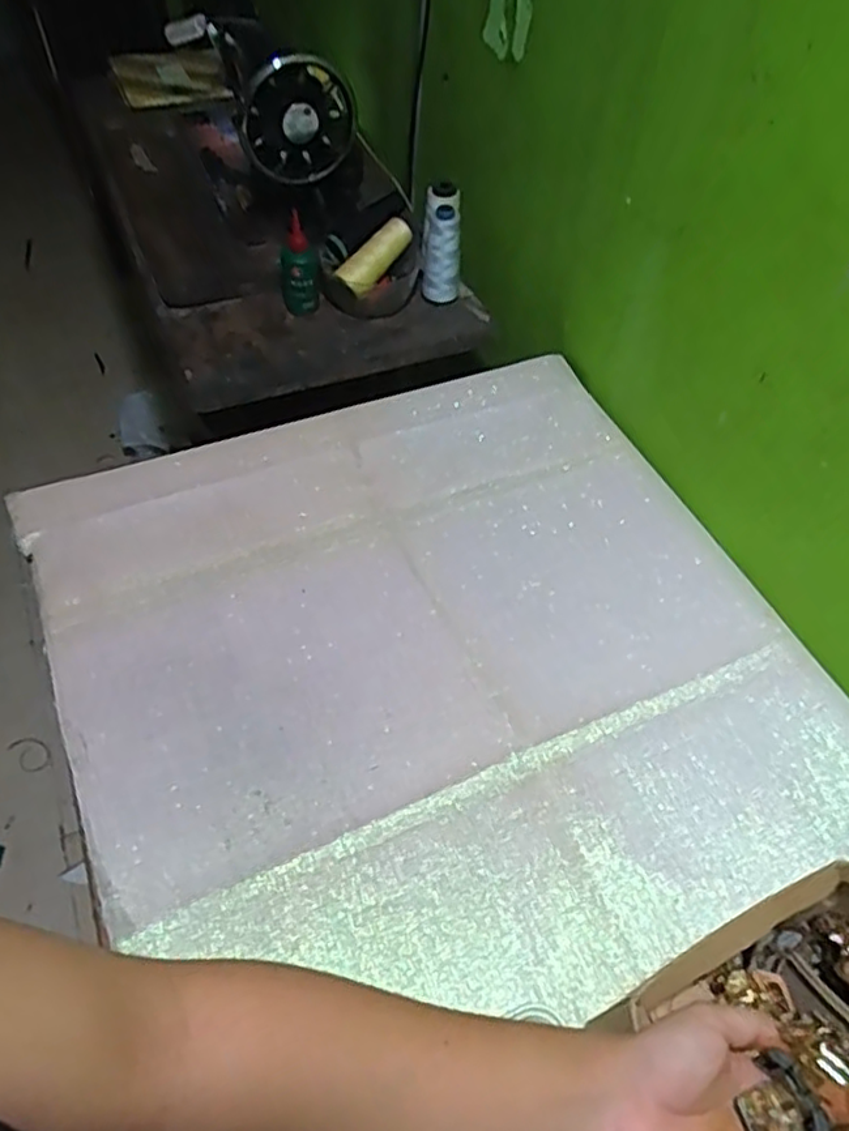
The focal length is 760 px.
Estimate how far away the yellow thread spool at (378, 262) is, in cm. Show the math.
Endpoints: (347, 287), (410, 227)
Physical size ≈ 10.6 cm
Size in the image = √((410 - 347)² + (287 - 227)²) = 87 px
Depth = focal length × physical size / size in the image = 760 × 10.6 / 87 = 92.6 cm
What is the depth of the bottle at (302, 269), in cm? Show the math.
Endpoints: (296, 210), (300, 316)
Physical size ≈ 12.6 cm
Size in the image = √((300 - 296)² + (316 - 210)²) = 106 px
Depth = focal length × physical size / size in the image = 760 × 12.6 / 106 = 90.3 cm
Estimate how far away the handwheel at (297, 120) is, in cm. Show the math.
Endpoints: (297, 52), (297, 187)
Physical size ≈ 15.8 cm
Size in the image = 187 - 52 = 135 px
Depth = focal length × physical size / size in the image = 760 × 15.8 / 135 = 88.9 cm
